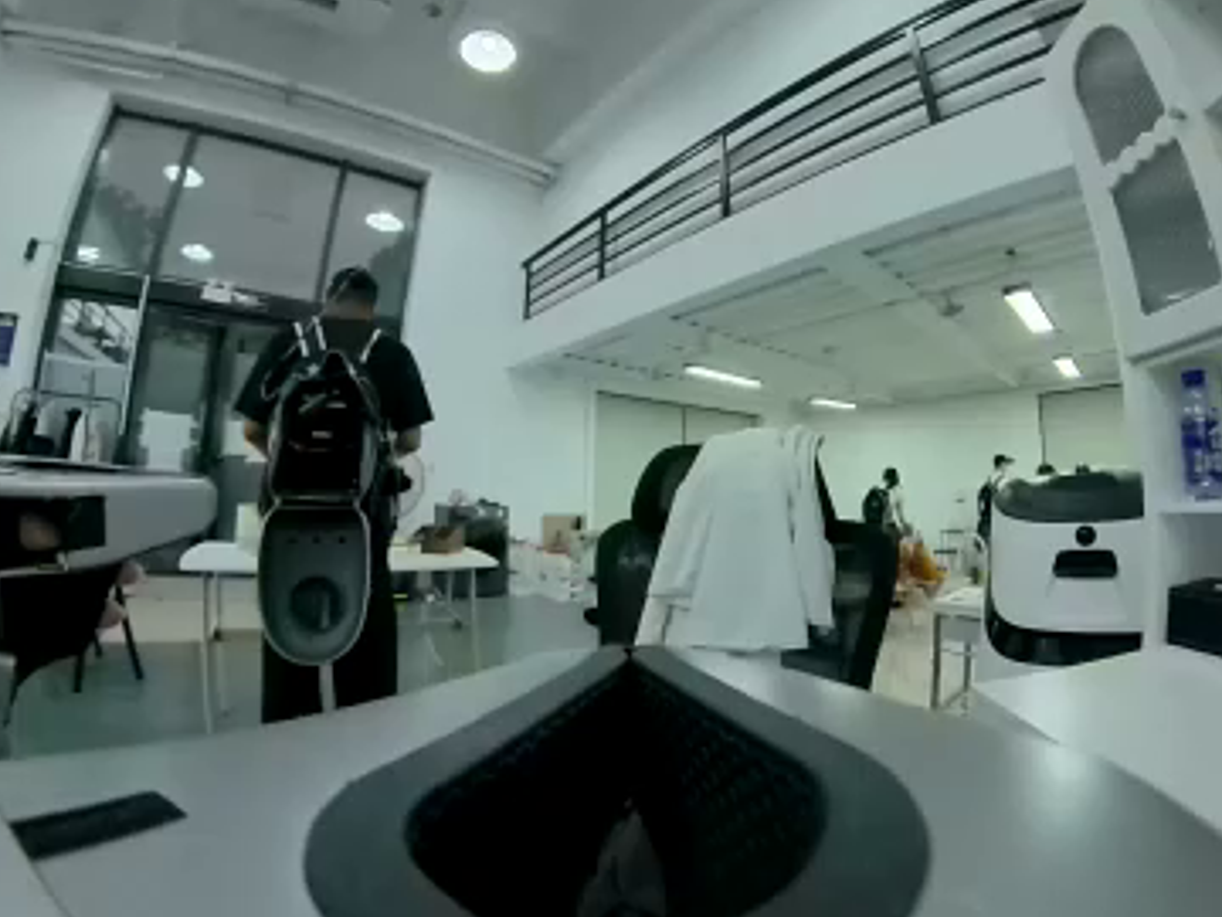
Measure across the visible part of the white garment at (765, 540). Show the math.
True span ≈ 25.5 cm
Endpoints: (663, 540), (823, 540)
Apparent span = 823 - 663 = 160 px
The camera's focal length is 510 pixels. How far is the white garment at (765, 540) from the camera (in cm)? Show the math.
Distance = focal length * true span / apparent span = 510 * 25.5 / 160 = 81.3 cm
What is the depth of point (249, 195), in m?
3.90
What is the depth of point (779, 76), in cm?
343.9
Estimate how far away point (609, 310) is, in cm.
423.8
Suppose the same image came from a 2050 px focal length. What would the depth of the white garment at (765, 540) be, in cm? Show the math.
Distance = focal length * true span / apparent span = 2050 * 25.5 / 160 = 326.7 cm
